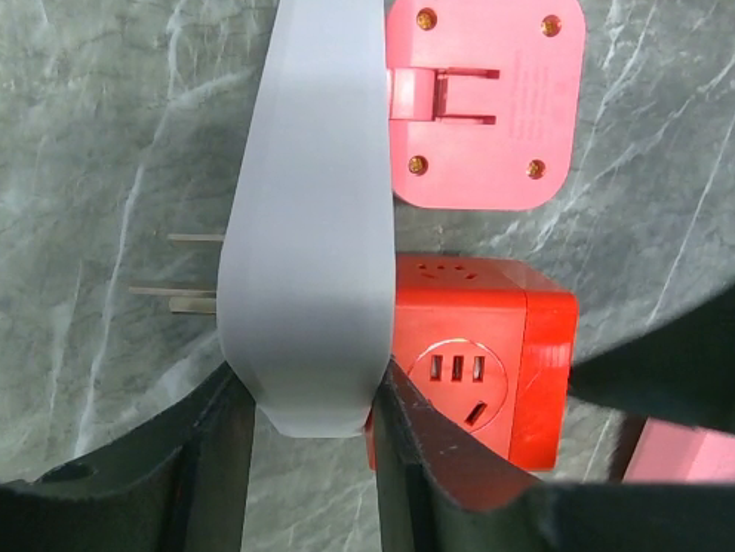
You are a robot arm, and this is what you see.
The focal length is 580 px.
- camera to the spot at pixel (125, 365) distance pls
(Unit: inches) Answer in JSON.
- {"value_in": 7.5}
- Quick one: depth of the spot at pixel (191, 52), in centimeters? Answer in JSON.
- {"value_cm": 18.1}
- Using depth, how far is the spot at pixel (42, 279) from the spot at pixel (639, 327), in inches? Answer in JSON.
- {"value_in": 12.0}
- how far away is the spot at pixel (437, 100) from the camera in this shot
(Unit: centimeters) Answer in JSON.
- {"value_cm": 17.6}
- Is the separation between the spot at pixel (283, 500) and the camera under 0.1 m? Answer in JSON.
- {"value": false}
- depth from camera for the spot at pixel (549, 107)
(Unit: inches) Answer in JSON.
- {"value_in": 7.3}
